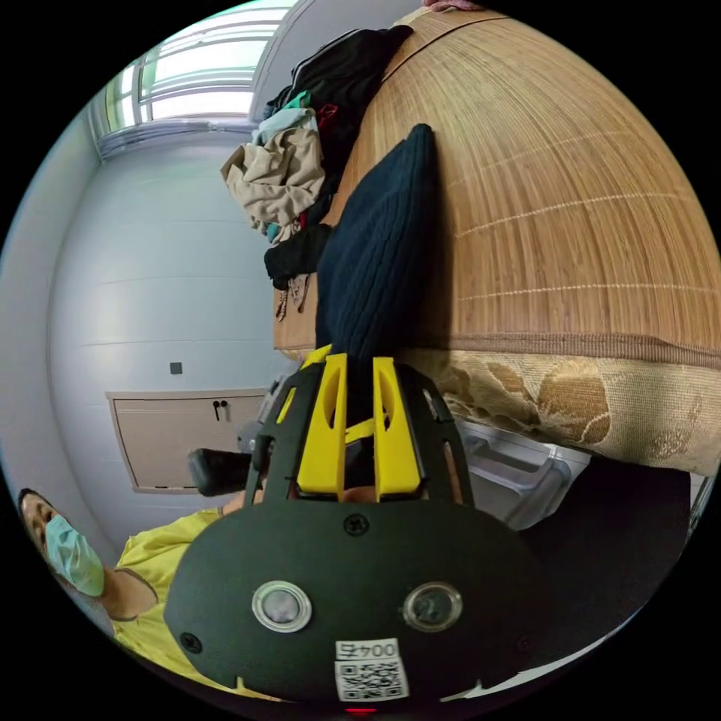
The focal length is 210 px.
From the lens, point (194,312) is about 1.5 meters away.
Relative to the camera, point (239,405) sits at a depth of 1.8 meters.
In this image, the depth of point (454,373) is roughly 0.2 meters.
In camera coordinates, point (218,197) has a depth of 1.4 meters.
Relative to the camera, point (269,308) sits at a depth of 1.8 meters.
